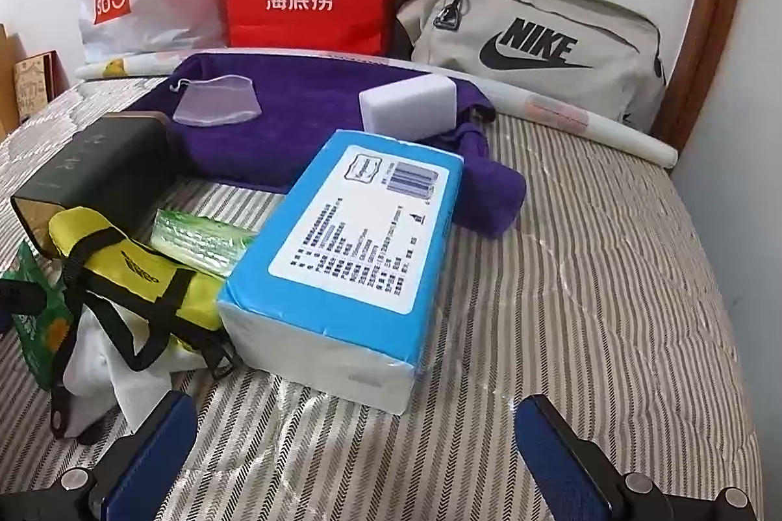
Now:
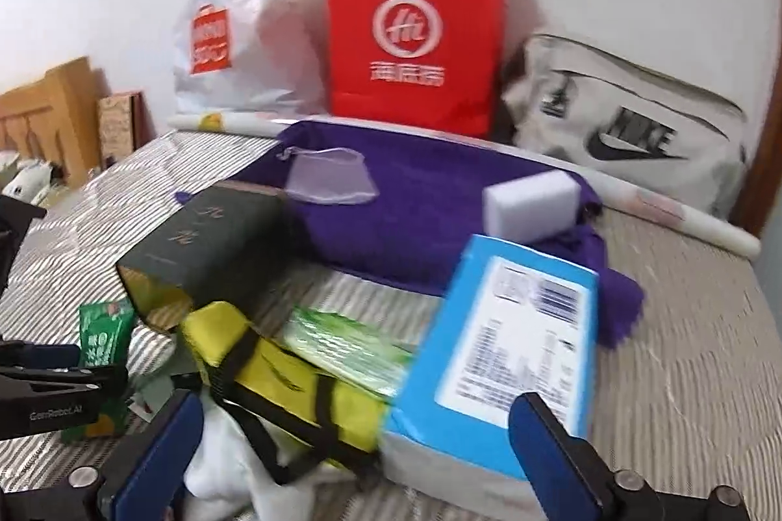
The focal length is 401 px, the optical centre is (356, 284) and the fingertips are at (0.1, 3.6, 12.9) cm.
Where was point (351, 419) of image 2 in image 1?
[202, 303]
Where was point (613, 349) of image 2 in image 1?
[496, 240]
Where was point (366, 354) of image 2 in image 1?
[217, 242]
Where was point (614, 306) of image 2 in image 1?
[493, 196]
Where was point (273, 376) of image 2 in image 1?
[128, 267]
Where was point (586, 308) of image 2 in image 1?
[443, 186]
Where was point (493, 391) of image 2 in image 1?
[328, 260]
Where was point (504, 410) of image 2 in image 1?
[340, 276]
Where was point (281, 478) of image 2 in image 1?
[136, 365]
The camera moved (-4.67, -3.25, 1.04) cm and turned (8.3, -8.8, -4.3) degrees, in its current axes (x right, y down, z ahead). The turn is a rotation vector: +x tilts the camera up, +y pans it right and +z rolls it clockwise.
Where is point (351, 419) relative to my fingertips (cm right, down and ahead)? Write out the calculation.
Match in image 1: (202, 303)
Lens distortion: too large to triangulate
Estimated depth ≈ 18.4 cm
Right of the camera ≈ -0.2 cm
Down from the camera ≈ 6.5 cm
From the fingertips = (right, down, depth) − fingertips = (-0.2, 6.5, 18.4) − (0.1, 3.6, 12.9) = (-0.3, 2.9, 5.5) cm
Between the fingers? no
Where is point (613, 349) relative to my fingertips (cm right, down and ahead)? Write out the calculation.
Match in image 1: (496, 240)
Lens distortion: too large to triangulate
Estimated depth ≈ 25.5 cm
Right of the camera ≈ 19.4 cm
Down from the camera ≈ 4.9 cm
From the fingertips = (right, down, depth) − fingertips = (19.4, 4.9, 25.5) − (0.1, 3.6, 12.9) = (19.3, 1.3, 12.6) cm
Between the fingers? no
